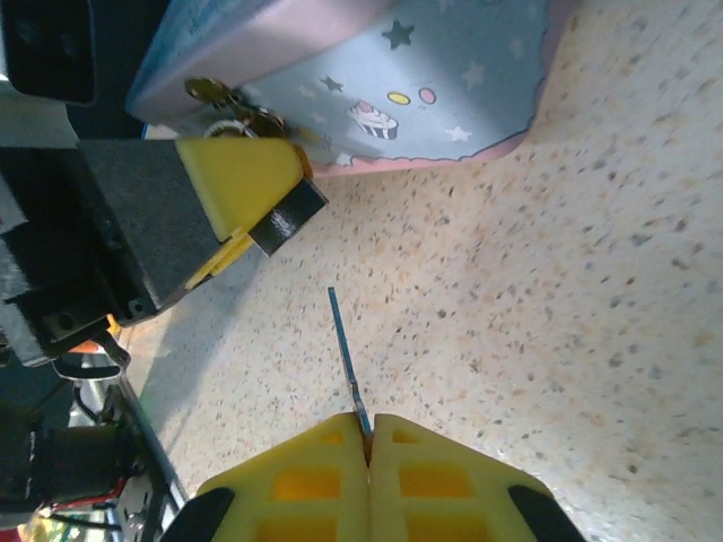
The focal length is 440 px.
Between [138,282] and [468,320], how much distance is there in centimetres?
11.8

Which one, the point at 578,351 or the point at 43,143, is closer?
the point at 578,351

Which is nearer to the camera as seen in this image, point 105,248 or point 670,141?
point 670,141

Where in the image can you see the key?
(345,339)

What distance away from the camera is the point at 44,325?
0.460 ft

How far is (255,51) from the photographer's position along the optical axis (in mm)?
117

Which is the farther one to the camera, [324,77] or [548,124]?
[548,124]

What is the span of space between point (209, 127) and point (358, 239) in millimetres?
83

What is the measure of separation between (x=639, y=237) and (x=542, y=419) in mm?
60

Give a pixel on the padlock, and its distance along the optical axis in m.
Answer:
[267,121], 0.151 m

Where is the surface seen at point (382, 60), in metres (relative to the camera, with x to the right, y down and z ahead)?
(0.005, -0.053, 0.108)

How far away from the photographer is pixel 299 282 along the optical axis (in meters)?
0.247

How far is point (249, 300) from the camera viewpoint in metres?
0.289

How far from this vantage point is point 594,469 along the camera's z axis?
0.121m

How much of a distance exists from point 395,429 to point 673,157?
0.344 feet

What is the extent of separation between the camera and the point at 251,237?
0.172m

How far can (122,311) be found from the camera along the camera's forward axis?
0.518ft

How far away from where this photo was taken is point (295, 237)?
257 mm

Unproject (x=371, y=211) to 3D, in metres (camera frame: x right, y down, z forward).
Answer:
(0.004, -0.030, 0.209)
